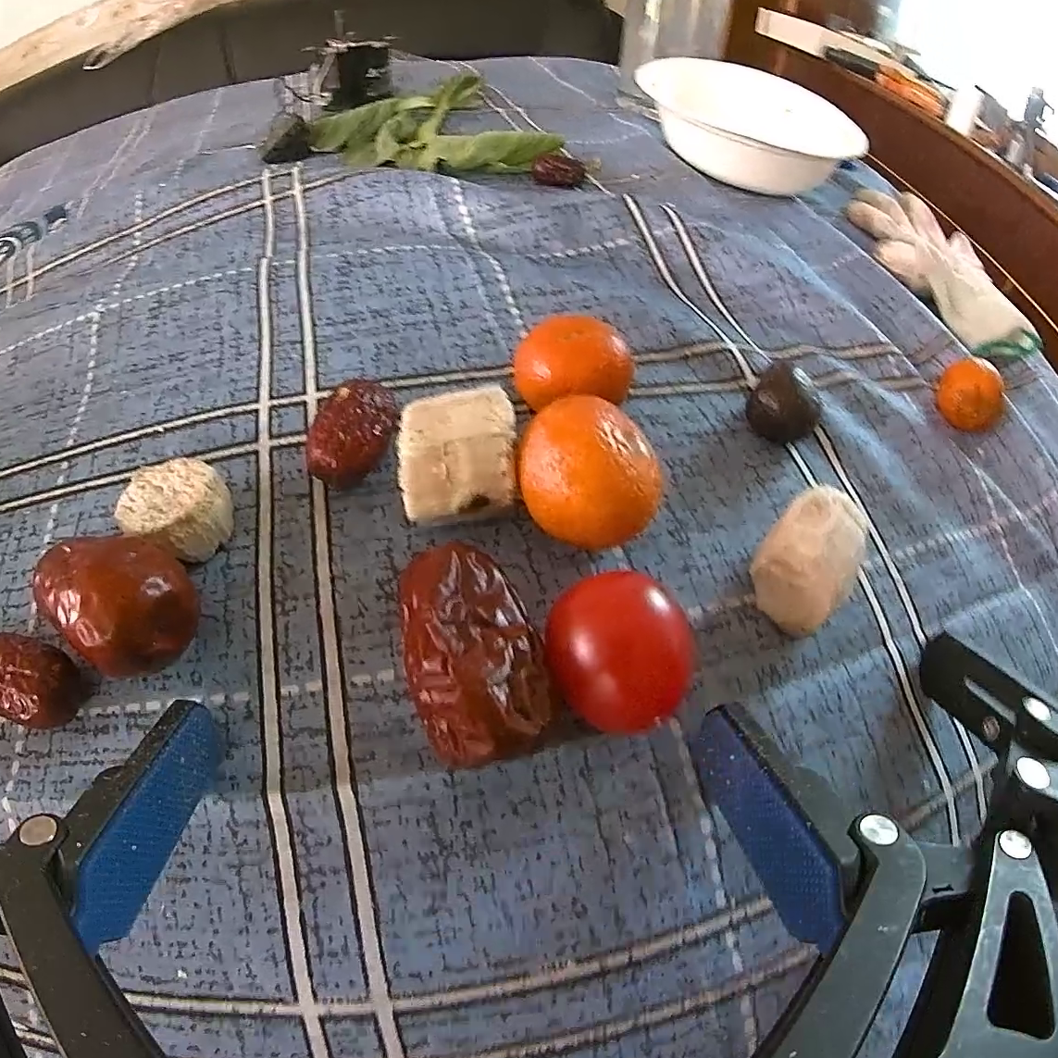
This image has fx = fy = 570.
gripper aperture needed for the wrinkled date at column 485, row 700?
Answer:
24 millimetres
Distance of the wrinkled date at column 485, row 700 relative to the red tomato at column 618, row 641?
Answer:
25 millimetres
